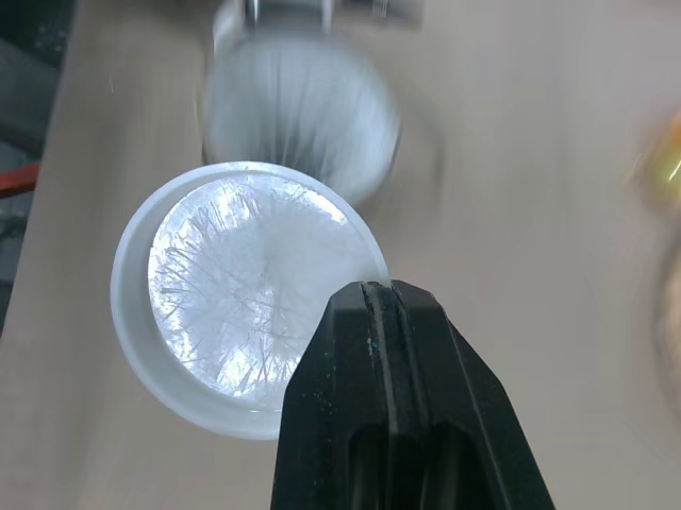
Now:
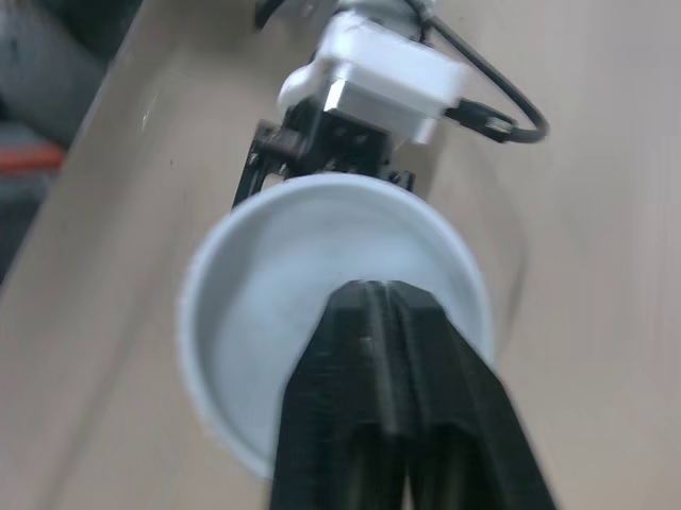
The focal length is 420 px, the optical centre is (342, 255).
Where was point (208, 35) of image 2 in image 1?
out of view
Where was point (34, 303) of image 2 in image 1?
[53, 229]
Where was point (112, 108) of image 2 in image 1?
[77, 61]
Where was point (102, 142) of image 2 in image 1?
[76, 91]
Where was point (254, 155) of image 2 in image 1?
moved
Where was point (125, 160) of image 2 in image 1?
[99, 103]
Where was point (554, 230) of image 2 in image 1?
[474, 104]
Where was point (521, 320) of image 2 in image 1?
[461, 179]
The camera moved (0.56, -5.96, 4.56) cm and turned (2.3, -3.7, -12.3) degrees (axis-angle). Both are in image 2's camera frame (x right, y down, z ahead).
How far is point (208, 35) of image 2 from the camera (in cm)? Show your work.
Same point in image 1: out of view, so can't triangulate
Depth by eye ≈ 24.1 cm
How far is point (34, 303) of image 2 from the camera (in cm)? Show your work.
Same point in image 1: (53, 229)
Lens distortion: small
Without the rotation = (53, 229) rotated by (-2.3, 3.7, 12.3) degrees = (102, 191)
Disparity in y = 191 − 303 = -112 px
Pixels from centre = 191 − 255 = -64 px
Depth = (focal length × move down − pixels from centre × move ahead) ÷ disparity = (420 × (-5.96) − (-64) × 4.56) ÷ (-112) = (-2503.2 − (-291.84)) ÷ (-112) = -2211.36 ÷ (-112) = 19.7 cm
